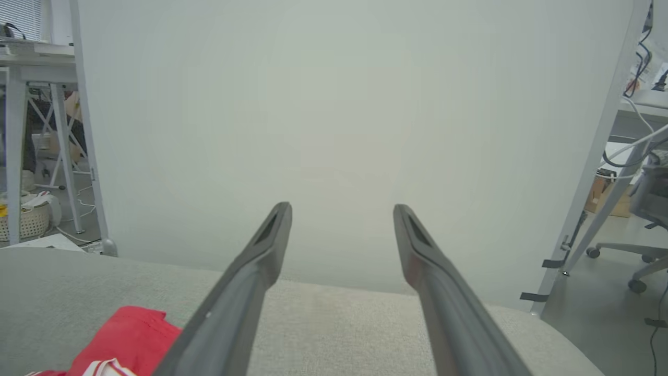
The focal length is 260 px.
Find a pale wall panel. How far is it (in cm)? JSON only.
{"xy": [334, 130], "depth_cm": 52.5}
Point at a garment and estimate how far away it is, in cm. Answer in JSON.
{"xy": [125, 337], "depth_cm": 25.1}
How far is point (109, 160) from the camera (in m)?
0.633
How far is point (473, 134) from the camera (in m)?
0.488
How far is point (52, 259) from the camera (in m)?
0.416
